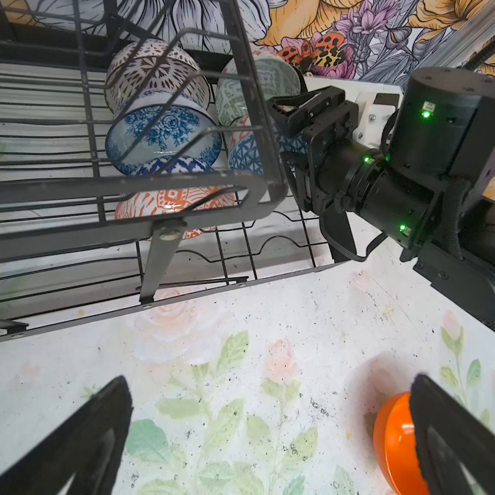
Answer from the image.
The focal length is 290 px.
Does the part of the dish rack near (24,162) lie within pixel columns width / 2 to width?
no

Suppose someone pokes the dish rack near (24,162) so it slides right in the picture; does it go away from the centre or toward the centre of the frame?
toward the centre

